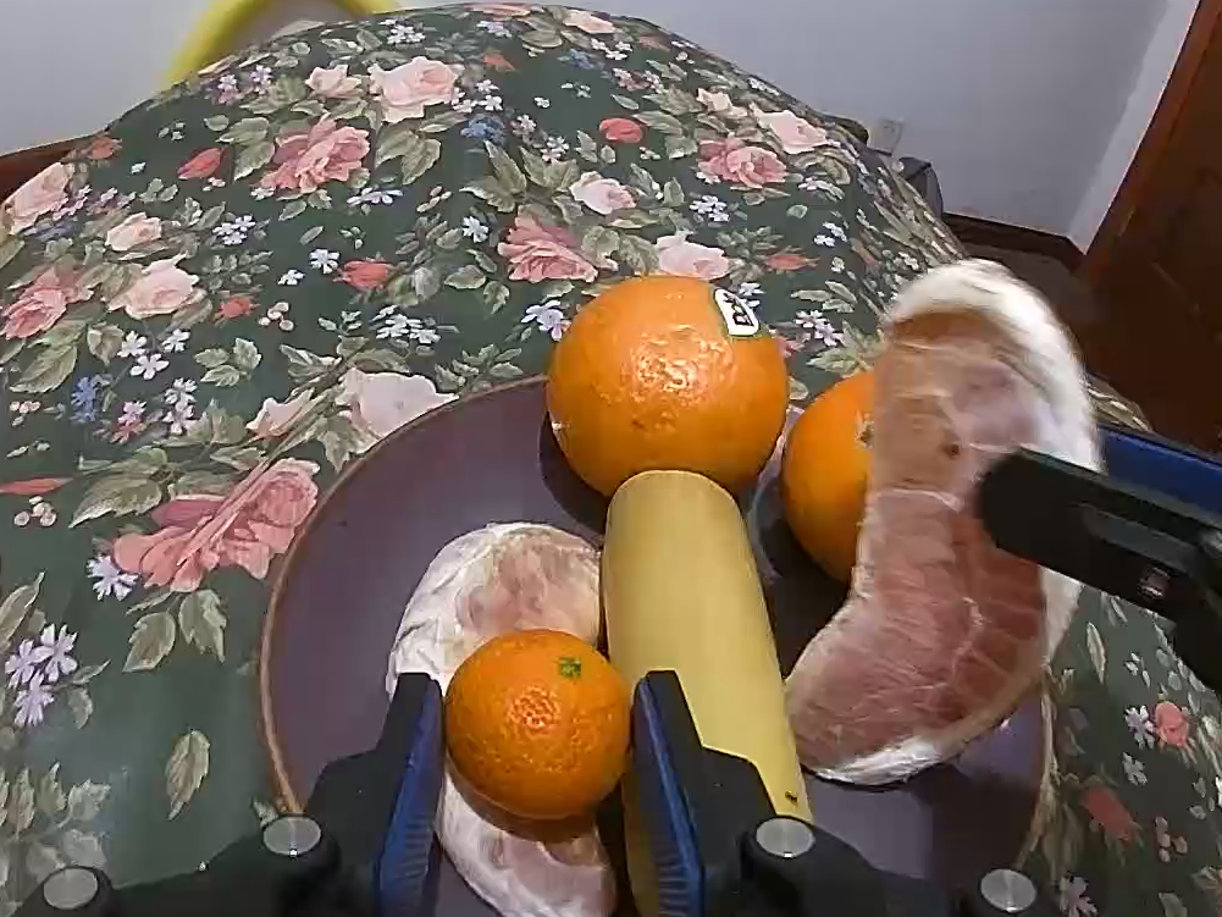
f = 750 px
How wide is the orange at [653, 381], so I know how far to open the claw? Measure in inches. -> About 2.5 in.
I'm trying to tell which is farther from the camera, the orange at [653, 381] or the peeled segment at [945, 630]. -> The orange is the more distant one.
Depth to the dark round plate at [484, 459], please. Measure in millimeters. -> It's 209 mm away.
